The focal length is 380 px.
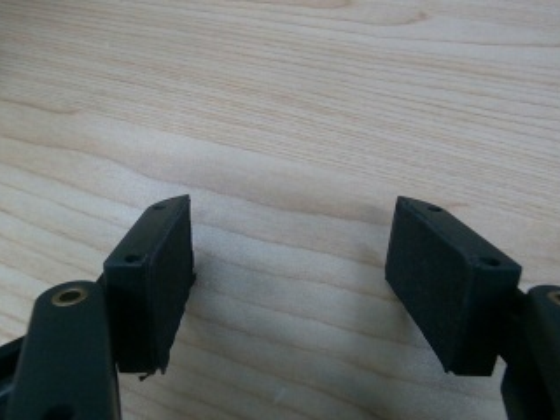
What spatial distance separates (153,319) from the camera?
0.066 m

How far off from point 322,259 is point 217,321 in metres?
0.036

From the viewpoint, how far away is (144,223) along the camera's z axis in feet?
0.254

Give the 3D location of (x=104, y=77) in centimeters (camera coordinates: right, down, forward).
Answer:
(-7.3, -5.5, 15.2)

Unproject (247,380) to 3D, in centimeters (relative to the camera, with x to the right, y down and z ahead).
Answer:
(-0.9, 4.5, 9.9)

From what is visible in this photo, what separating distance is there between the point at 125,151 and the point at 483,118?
133 mm

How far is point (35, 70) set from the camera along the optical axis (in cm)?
15.3

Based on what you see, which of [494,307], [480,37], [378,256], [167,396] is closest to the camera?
[494,307]

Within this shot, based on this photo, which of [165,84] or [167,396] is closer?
[167,396]

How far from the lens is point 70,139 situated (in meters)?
0.136

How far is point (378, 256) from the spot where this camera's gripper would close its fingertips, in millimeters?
30

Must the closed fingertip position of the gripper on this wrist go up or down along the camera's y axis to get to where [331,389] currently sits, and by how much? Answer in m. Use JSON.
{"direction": "down", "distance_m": 0.040}

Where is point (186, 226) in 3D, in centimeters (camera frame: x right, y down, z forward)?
(-2.2, 0.4, 8.8)

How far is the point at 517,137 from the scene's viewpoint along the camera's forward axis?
0.142m

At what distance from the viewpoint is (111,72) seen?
15.3 cm

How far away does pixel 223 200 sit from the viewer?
0.410ft

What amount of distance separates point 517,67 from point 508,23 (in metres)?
0.028

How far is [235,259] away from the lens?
11.5 centimetres

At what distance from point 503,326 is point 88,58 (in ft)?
0.567

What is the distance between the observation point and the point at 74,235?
0.117 meters

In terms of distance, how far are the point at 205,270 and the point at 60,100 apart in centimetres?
9.5

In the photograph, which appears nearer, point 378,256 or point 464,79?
point 378,256

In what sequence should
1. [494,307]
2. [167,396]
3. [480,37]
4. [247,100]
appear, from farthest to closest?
[480,37]
[247,100]
[167,396]
[494,307]

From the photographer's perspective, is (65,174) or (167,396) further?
(65,174)

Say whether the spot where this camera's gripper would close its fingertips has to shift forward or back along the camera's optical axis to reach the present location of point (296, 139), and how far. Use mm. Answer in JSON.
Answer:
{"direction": "forward", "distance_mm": 26}

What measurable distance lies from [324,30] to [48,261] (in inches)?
5.64

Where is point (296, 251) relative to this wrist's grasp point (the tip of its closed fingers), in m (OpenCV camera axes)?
(0.004, 0.006, 0.004)
